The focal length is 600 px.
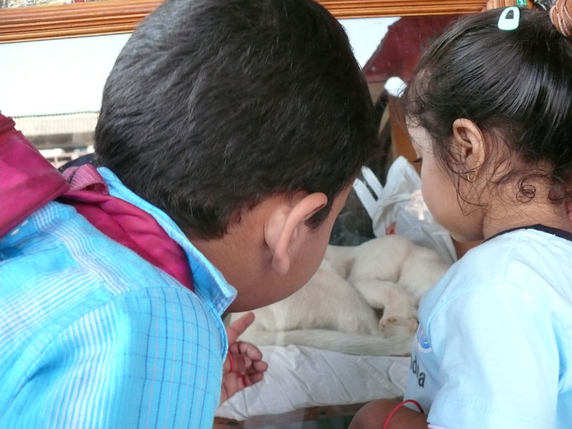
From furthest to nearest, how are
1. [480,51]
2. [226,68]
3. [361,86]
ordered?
[480,51] → [361,86] → [226,68]

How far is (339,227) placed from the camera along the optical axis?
103 centimetres

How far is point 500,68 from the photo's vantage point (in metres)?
0.66

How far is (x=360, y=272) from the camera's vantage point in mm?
973

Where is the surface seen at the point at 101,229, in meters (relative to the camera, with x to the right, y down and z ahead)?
(-0.13, 0.01, 0.43)

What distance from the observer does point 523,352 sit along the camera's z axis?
52cm

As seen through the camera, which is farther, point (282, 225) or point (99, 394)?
point (282, 225)

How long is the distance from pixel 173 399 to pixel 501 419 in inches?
11.6

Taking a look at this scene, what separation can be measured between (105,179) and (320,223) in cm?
19

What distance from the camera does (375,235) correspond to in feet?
3.38

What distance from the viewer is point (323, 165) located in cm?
50

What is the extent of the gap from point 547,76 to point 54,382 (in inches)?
22.4

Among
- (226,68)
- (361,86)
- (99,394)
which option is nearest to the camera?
(99,394)

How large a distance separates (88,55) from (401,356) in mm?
652

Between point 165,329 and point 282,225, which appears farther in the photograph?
point 282,225

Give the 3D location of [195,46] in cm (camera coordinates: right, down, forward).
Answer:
(-7, -12, 44)

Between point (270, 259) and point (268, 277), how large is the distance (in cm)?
3

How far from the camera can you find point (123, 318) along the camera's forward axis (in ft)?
1.08

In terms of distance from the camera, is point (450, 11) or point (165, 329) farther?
point (450, 11)

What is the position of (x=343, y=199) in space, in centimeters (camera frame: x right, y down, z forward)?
(5, -1, 58)

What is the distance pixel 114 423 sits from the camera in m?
0.32

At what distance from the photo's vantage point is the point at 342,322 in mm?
908

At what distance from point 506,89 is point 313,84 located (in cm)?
29
